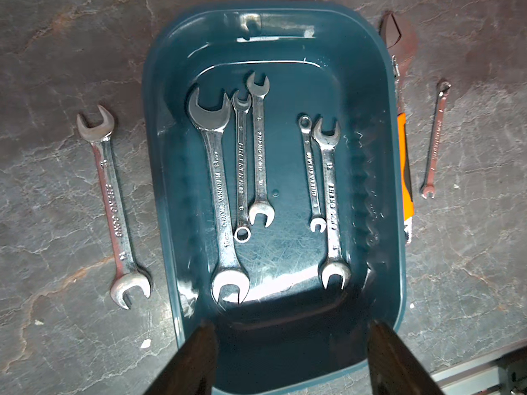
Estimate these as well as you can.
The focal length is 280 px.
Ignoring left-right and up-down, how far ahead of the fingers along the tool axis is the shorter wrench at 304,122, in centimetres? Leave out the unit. 18
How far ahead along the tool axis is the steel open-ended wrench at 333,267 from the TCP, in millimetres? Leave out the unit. 137
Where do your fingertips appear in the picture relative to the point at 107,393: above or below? above
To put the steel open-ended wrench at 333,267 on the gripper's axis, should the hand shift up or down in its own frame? down
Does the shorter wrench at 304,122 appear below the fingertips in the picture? no
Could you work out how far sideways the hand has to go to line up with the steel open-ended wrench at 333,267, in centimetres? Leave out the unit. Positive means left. -4
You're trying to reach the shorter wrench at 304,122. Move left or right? right
